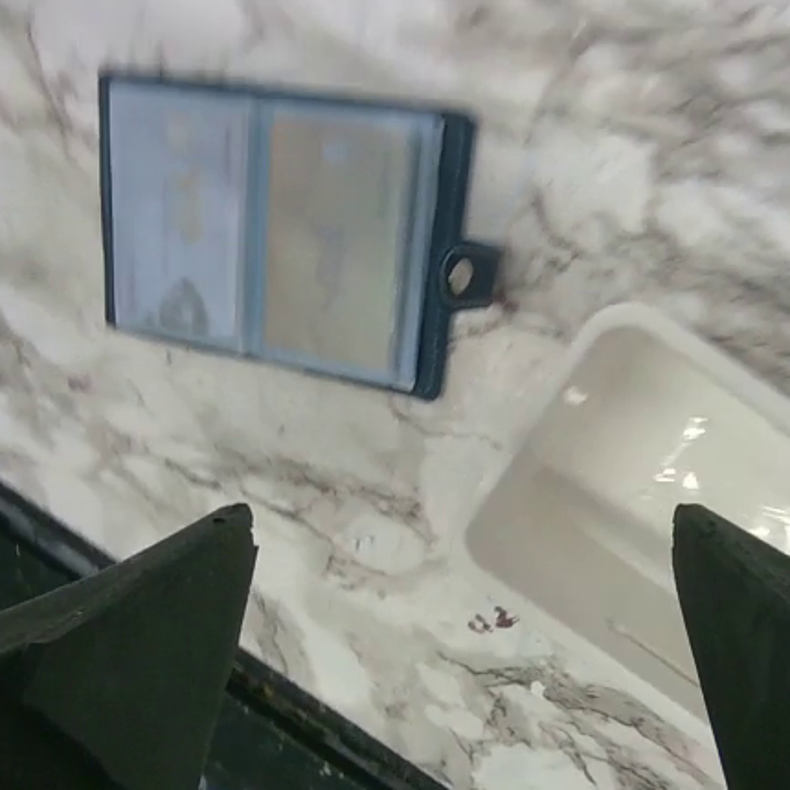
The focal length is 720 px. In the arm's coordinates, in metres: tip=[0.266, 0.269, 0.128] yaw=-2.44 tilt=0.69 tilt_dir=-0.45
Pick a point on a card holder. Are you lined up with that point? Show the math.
Card holder: pixel (285, 225)
Going straight down, the gripper lands at: (580, 402)
Error right in the picture ≈ -0.108 m
Error up in the picture ≈ 0.065 m
Picture right, in the arm's axes = (cos(yaw), sin(yaw)) = (cos(-2.44), sin(-2.44)) = (-0.764, -0.645)
Picture up, in the arm's axes = (-sin(yaw), cos(yaw)) = (0.645, -0.764)
Move = error right × picture right + error up × picture up = -0.108 × (-0.764, -0.645) + 0.065 × (0.645, -0.764) = (0.124, 0.020) m
New position = tip + move = (0.266, 0.269) + (0.124, 0.020) = (0.390, 0.289) m
Distance to move = √(0.124² + 0.020²) = 0.126 m
Lined up (within 0.02 m)? 0.126 ≥ 0.02, so no
